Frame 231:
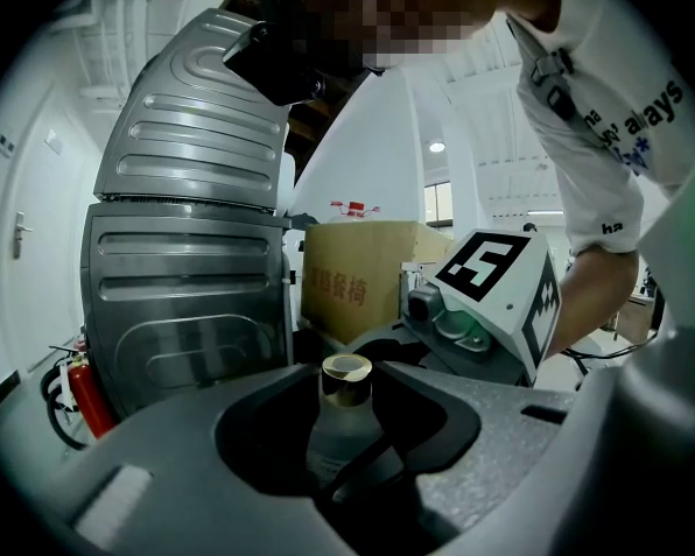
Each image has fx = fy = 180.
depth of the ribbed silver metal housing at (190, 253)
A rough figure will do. 291 millimeters
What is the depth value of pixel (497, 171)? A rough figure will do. 2208 millimeters
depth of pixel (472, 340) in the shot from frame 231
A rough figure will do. 92 millimeters
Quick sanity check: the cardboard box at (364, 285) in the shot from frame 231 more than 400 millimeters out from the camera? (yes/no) yes
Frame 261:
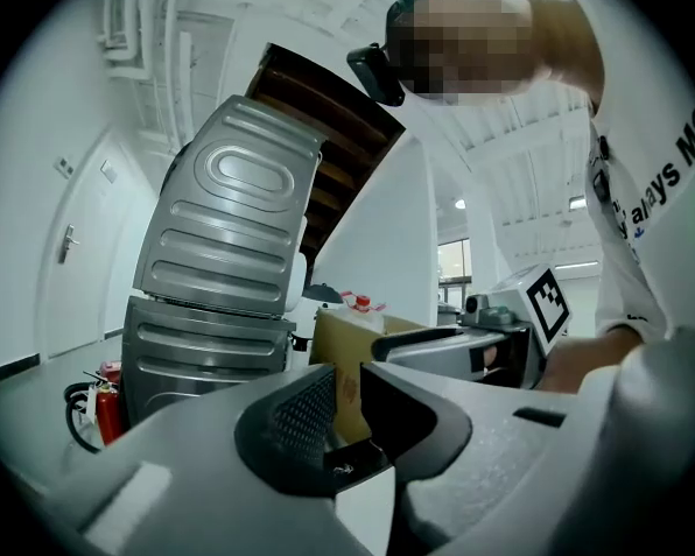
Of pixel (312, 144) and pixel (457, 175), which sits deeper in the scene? pixel (457, 175)
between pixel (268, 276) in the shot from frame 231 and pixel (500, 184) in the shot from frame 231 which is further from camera pixel (500, 184) in the shot from frame 231
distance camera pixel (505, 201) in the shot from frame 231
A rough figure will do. 3213 millimeters
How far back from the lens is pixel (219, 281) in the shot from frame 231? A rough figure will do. 334 millimeters
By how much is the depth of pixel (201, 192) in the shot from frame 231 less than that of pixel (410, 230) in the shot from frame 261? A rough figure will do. 851 millimeters
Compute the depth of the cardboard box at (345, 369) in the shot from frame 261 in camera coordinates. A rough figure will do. 591 millimeters
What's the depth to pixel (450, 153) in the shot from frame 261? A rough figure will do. 1177 millimeters
